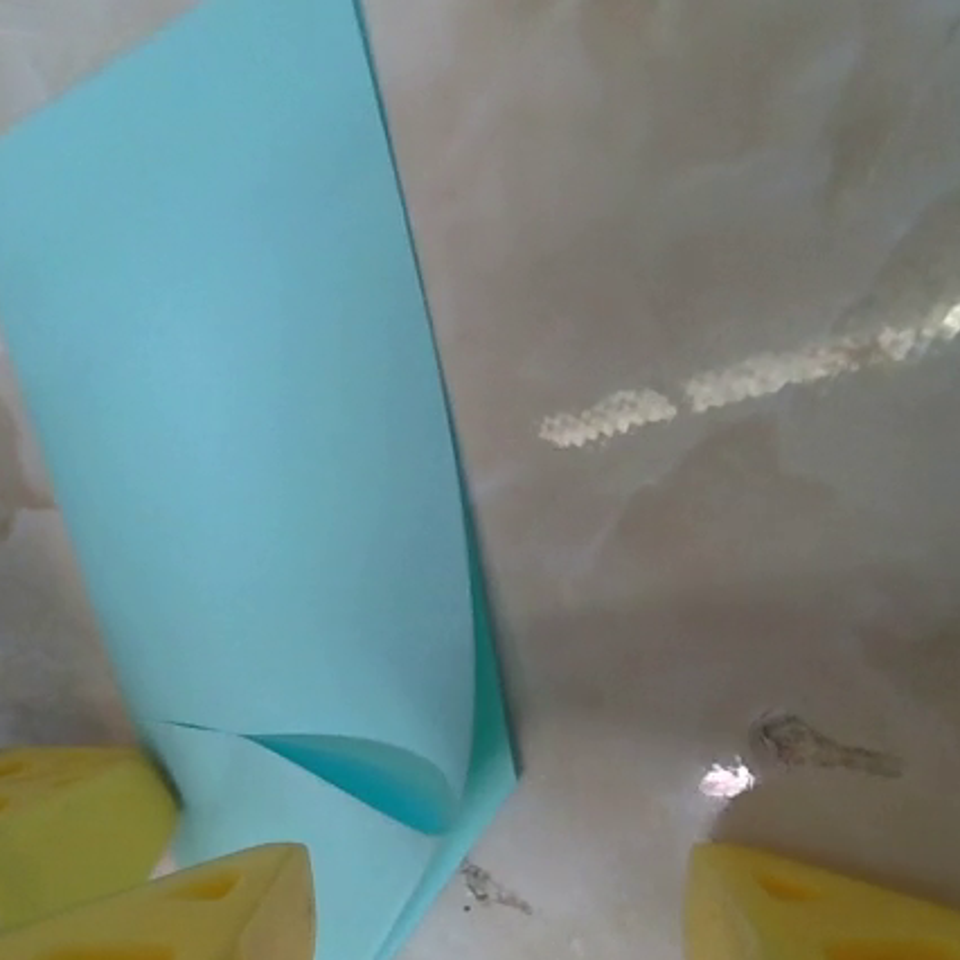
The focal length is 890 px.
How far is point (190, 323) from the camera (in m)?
0.121
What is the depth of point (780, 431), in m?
0.076
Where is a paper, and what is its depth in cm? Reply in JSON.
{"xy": [188, 226], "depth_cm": 11.6}
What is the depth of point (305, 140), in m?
0.099
